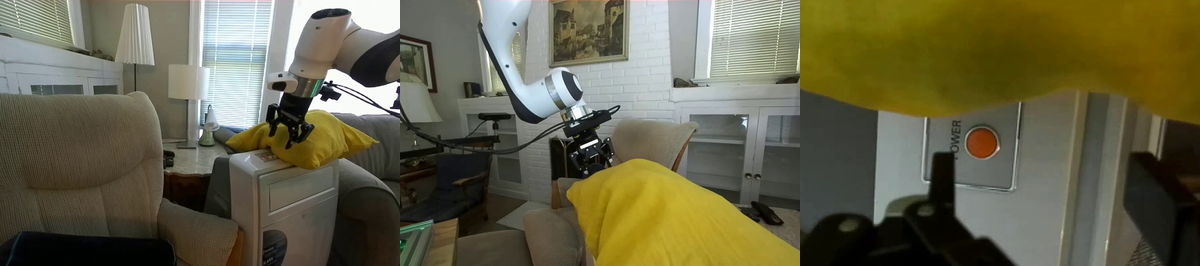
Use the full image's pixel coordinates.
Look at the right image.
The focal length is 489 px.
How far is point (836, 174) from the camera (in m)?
0.315
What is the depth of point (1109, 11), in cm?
12.6
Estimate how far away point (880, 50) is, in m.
0.145
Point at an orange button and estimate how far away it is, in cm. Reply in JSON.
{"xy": [981, 142], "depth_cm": 24.4}
